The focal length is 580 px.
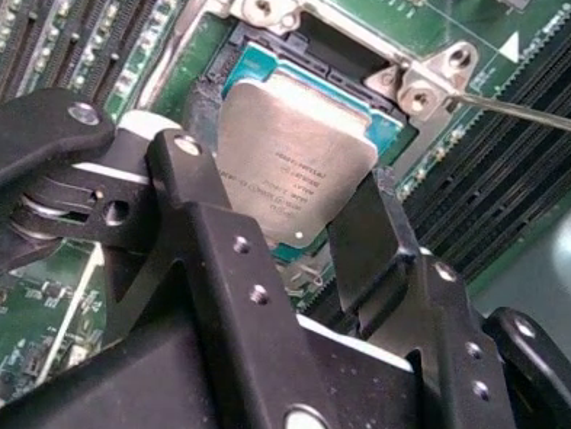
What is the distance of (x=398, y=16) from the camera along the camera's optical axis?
138 mm

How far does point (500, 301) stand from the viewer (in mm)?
191

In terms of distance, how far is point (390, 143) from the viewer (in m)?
0.156

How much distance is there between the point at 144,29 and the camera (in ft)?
0.436

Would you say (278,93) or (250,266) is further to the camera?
(278,93)

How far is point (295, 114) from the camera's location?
5.40 inches

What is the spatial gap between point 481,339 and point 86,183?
0.075 meters

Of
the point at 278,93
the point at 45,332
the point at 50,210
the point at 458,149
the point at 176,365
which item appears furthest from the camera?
the point at 45,332

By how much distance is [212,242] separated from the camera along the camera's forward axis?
0.081 m

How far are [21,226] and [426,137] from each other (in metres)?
0.106

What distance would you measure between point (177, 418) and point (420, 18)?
11.2cm

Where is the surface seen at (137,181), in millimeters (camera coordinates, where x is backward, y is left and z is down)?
(-103, 27, -6)

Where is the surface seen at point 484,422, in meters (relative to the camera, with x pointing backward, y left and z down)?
(-0.083, -0.028, 0.029)

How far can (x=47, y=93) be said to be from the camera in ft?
0.328

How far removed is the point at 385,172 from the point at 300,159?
0.023m

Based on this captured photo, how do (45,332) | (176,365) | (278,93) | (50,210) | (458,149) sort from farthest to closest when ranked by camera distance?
1. (45,332)
2. (458,149)
3. (278,93)
4. (50,210)
5. (176,365)

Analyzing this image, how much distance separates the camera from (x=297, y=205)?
153mm

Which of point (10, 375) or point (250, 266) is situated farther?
point (10, 375)

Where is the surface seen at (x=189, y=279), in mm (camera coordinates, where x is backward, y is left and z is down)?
(-82, 14, 9)

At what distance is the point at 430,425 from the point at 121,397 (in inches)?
1.76

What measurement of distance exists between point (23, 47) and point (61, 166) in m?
0.053

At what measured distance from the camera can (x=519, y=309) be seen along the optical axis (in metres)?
0.184

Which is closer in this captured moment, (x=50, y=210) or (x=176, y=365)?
(x=176, y=365)
